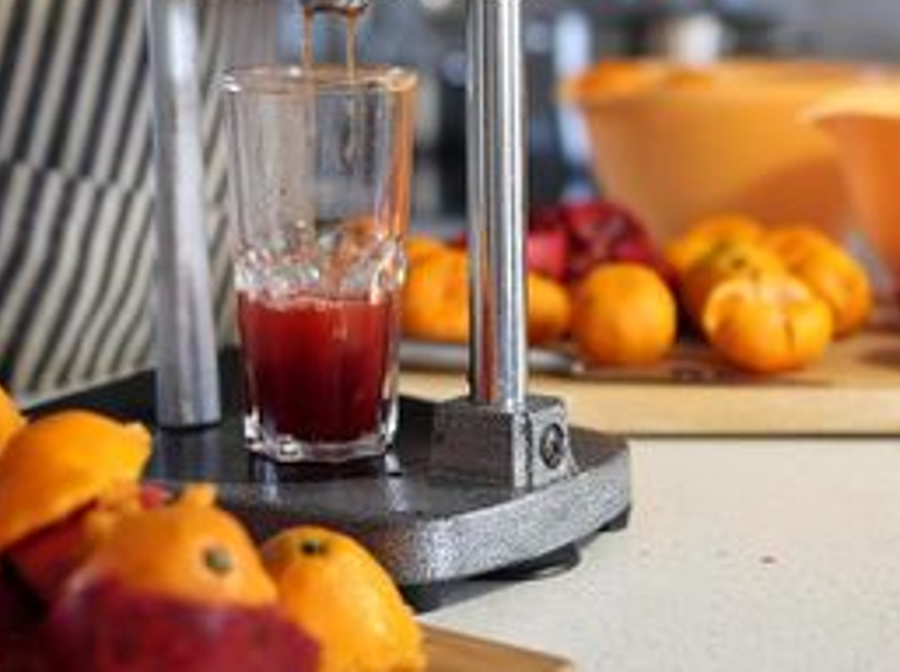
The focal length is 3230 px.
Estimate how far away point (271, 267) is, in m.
1.271
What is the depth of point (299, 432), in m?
1.269
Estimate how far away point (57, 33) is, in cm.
167.2
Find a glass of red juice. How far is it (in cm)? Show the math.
Position in the image: (320, 253)
Endpoints: (320, 68), (320, 460)
Apparent span = 460 - 68 = 392 px
Physical span ≈ 15.3 cm
Distance = focal length · physical span / apparent span = 3230 · 15.3 / 392 = 126.1 cm
